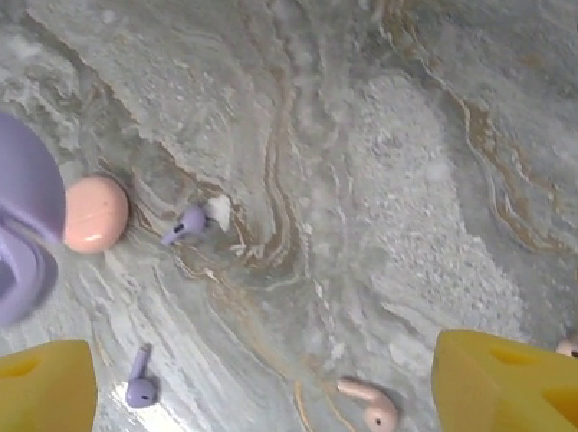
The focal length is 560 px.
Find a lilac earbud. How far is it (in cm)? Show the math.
Position in the image: (141, 395)
Edges: (141, 348), (141, 406)
Apparent size = 406 - 348 = 58 px
True size ≈ 3.2 cm
Distance from the camera = focal length · true size / apparent size = 560 · 3.2 / 58 = 30.9 cm
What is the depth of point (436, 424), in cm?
26.0
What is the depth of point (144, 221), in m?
0.354
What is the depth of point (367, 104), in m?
0.318
